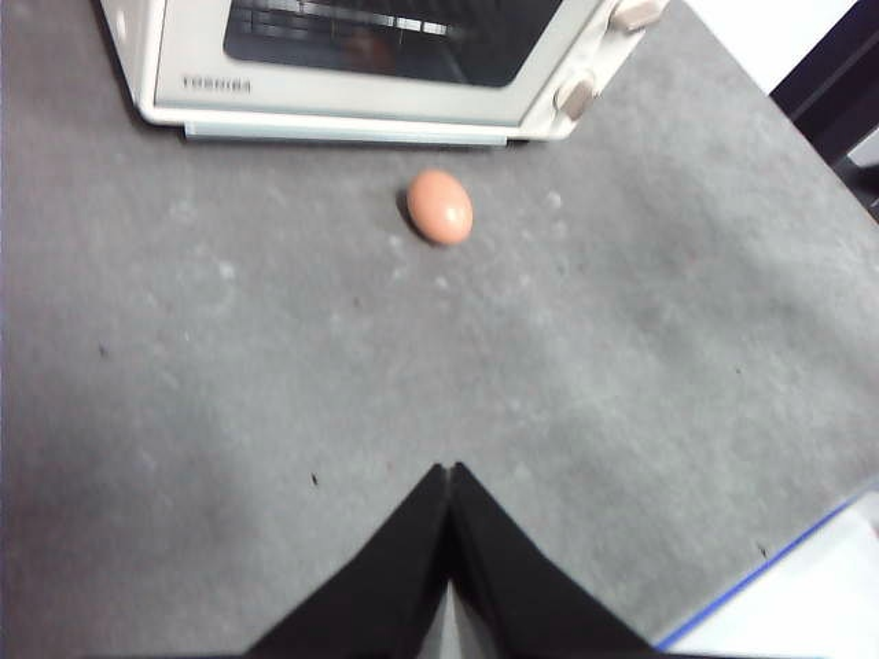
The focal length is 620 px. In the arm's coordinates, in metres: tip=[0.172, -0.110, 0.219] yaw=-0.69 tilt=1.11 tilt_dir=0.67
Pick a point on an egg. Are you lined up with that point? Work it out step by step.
Egg: at (440, 206)
Spot straight below the gripper: below the image
Error right in the image ≈ 0.058 m
Error up in the image ≈ 0.301 m
Image right, in the arm's axes = (cos(yaw), sin(yaw)) = (cos(-0.69), sin(-0.69)) = (0.771, -0.637)
Image up, in the arm's axes = (-sin(yaw), cos(yaw)) = (0.637, 0.771)
Move = error right × image right + error up × image up = 0.058 × (0.771, -0.637) + 0.301 × (0.637, 0.771) = (0.236, 0.195) m
Goal = tip + move = (0.172, -0.110) + (0.236, 0.195) = (0.408, 0.085) m
Distance to move = √(0.236² + 0.195²) = 0.306 m
Lined up (within 0.02 m)? 0.306 ≥ 0.02, so no
